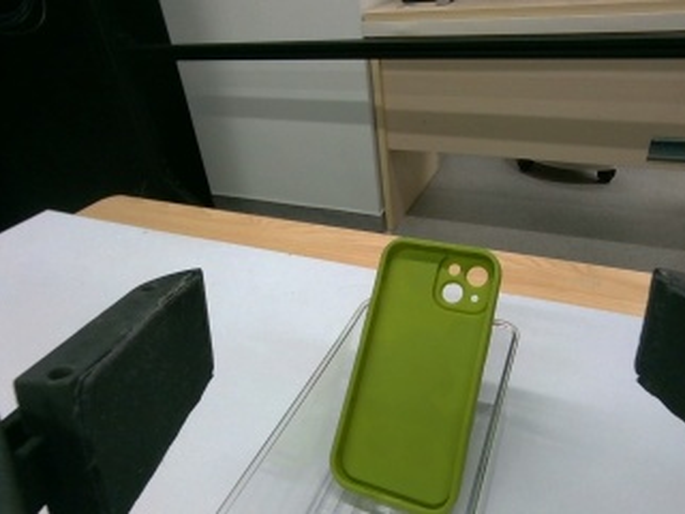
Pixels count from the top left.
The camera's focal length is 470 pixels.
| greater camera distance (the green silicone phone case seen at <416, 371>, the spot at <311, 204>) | spot at <311, 204> |
